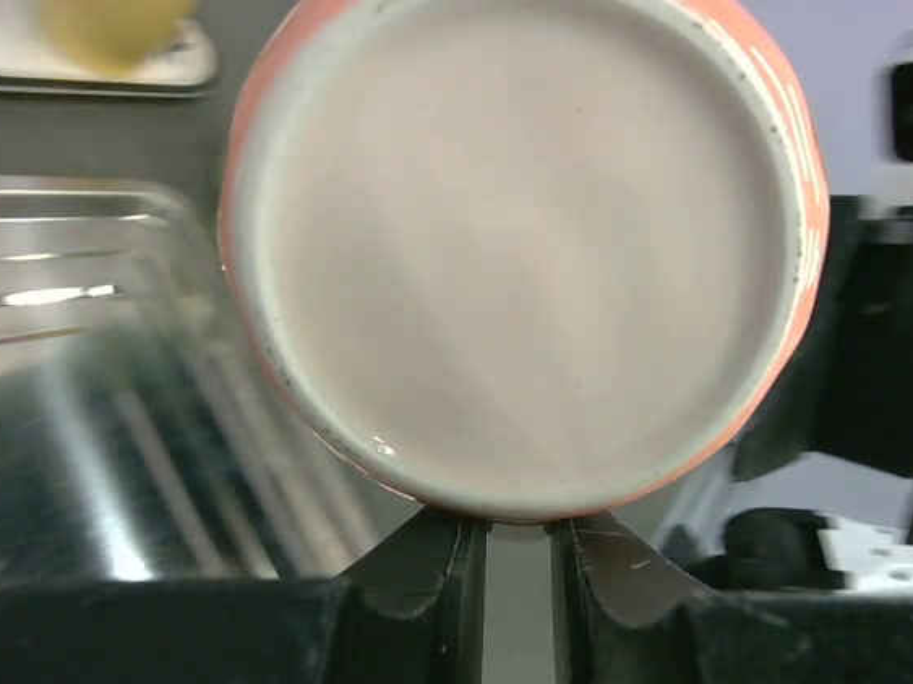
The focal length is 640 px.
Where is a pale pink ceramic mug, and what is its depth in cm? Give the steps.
Location: (524, 230)
Edges: (224, 260), (821, 260)
Apparent size = 821 - 224 = 597 px
True size ≈ 8.0 cm
Distance = focal length × true size / apparent size = 640 × 8.0 / 597 = 8.6 cm
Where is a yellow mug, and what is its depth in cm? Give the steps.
Location: (109, 36)
Edges: (49, 38), (172, 38)
Apparent size = 172 - 49 = 123 px
True size ≈ 7.0 cm
Distance = focal length × true size / apparent size = 640 × 7.0 / 123 = 36.4 cm
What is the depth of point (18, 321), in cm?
30.1
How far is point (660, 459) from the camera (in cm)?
9.1
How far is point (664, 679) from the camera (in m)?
0.038
